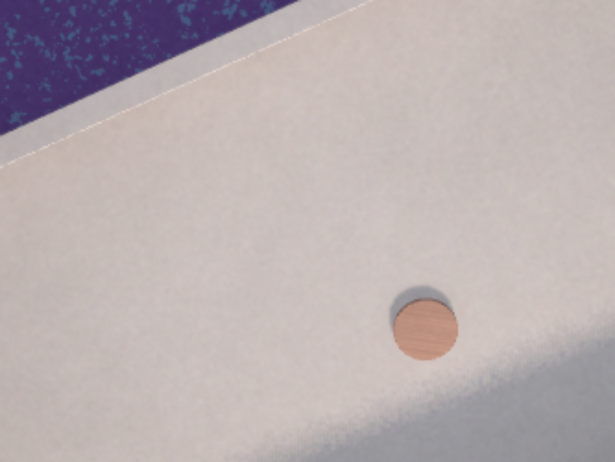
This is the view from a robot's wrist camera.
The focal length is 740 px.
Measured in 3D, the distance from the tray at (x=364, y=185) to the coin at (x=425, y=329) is 4.5 cm.
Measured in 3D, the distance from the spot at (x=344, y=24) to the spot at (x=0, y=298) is 12.4 cm.
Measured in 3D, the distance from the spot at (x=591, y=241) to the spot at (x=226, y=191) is 10.2 cm.
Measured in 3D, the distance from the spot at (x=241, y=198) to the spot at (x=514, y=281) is 8.0 cm.
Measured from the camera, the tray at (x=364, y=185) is 20.1 cm away.
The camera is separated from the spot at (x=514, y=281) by 20.7 cm.
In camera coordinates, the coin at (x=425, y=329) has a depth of 21.0 cm.
